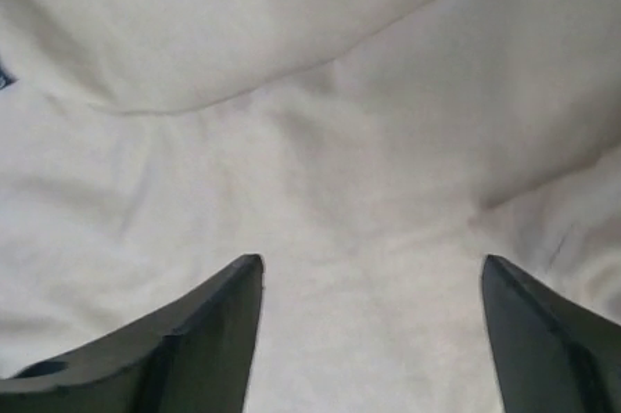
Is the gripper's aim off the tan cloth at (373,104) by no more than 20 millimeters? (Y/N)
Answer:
Y.
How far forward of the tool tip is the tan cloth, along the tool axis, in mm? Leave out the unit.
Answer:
57
